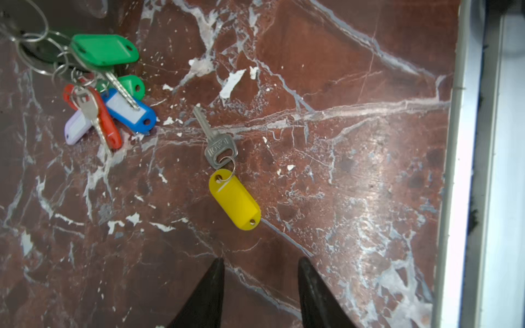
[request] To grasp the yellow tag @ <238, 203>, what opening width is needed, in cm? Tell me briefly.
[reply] My estimate is 2.2 centimeters.
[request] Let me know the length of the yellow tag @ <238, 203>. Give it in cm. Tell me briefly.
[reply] Roughly 4.9 centimeters at its longest.
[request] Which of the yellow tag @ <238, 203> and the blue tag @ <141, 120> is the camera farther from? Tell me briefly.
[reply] I think the blue tag.
